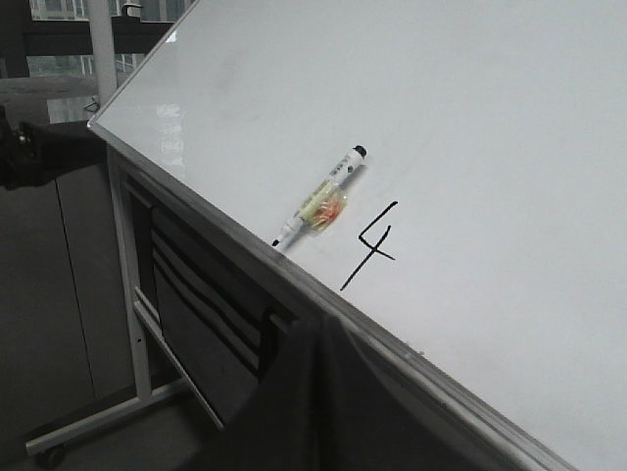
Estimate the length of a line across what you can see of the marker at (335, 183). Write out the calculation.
True size: about 12.4 cm
Opposite edges: (283, 243), (365, 150)
Size in the image = sqrt((365 - 283)^2 + (243 - 150)^2) = 124 px
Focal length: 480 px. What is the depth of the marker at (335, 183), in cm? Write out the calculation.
Distance = focal length * true size / size in the image = 480 * 12.4 / 124 = 48.0 cm
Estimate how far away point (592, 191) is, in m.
0.350
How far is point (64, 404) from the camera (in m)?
1.216
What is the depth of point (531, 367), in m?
0.314
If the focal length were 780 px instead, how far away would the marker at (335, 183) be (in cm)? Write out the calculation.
Distance = focal length * true size / size in the image = 780 * 12.4 / 124 = 78.0 cm
